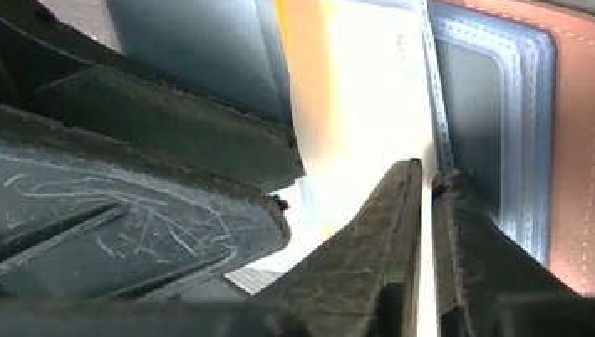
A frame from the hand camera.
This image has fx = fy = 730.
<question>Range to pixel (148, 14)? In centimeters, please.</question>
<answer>Approx. 22.6 cm</answer>
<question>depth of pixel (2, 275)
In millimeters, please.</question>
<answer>Approx. 180 mm</answer>
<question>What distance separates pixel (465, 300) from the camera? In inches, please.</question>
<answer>Approx. 3.1 in</answer>
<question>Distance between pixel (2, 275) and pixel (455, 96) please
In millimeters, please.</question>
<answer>Approx. 110 mm</answer>
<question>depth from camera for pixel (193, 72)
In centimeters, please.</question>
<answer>Approx. 21.9 cm</answer>
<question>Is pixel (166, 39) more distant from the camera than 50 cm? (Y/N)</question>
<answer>N</answer>
